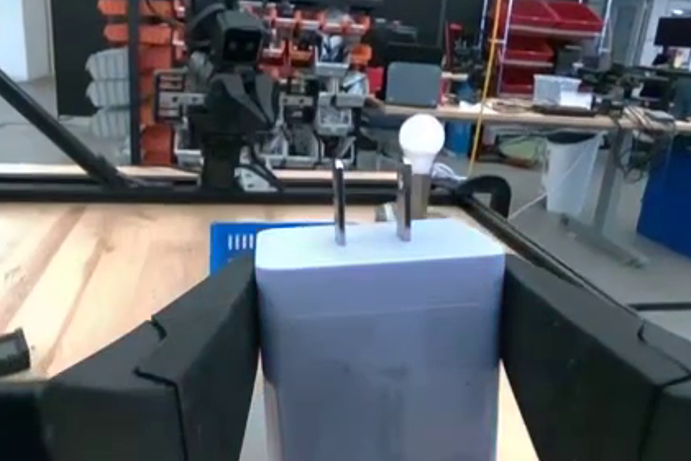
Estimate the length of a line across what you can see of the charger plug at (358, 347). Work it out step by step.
Real span ≈ 4.3 cm
Edge pixels: (261, 347), (498, 347)
Apparent span = 498 − 261 = 237 px
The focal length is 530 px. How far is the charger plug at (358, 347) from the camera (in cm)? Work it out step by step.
Depth = focal length × real span / apparent span = 530 × 4.3 / 237 = 9.6 cm
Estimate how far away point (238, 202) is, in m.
0.74
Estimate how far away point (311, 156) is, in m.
2.40
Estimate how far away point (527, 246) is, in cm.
64.8
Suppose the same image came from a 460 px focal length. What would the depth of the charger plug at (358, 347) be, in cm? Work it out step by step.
Depth = focal length × real span / apparent span = 460 × 4.3 / 237 = 8.3 cm
